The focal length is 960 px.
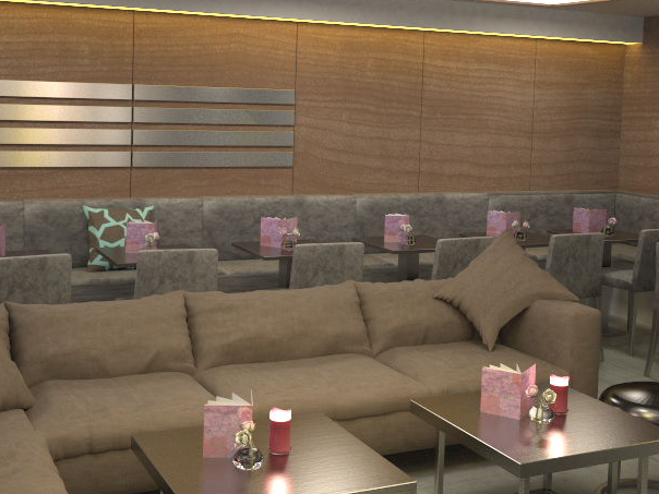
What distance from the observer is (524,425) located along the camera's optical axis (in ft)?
10.9

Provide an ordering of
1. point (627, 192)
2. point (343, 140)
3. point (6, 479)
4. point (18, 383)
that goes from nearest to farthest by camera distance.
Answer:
point (6, 479) < point (18, 383) < point (343, 140) < point (627, 192)

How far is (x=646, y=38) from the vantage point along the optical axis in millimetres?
7170

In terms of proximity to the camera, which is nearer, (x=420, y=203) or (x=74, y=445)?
(x=74, y=445)

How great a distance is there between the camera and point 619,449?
3.14 meters

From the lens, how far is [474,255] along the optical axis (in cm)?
525

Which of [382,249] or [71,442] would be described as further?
[382,249]

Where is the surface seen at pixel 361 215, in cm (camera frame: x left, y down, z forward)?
(-21, -21, 640)

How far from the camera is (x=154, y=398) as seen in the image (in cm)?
353

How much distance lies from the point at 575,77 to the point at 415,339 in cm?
367

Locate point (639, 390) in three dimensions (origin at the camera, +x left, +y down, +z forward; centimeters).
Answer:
(-115, 53, 363)

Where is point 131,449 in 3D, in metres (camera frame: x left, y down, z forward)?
(0.67, 0.68, 3.34)

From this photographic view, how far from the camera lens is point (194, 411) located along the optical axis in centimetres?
345

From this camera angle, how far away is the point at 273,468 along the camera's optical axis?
9.46 ft

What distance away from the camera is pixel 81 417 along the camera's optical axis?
3.33m

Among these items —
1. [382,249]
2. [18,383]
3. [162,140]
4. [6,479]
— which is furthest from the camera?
[162,140]

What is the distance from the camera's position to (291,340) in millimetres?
4049

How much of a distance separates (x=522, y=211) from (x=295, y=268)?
2680mm

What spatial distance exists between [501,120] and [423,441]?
3.66 meters

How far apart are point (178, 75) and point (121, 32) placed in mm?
434

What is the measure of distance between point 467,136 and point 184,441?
4293 millimetres

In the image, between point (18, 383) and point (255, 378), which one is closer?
point (18, 383)

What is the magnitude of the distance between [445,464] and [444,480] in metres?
0.18
